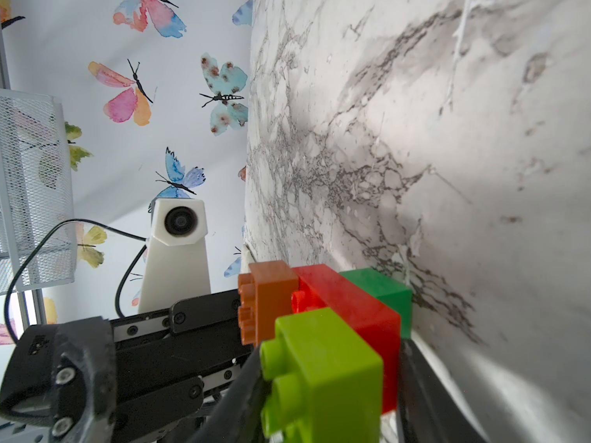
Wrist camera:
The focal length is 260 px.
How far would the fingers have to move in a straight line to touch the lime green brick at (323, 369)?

36 millimetres.

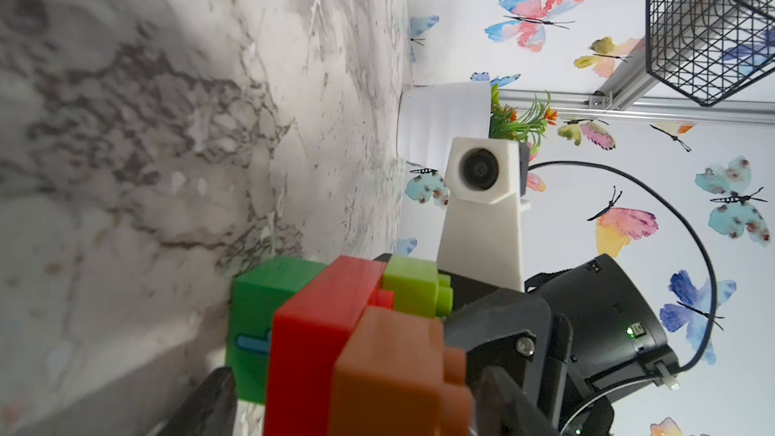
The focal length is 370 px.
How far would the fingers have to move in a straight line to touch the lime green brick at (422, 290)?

38 millimetres.

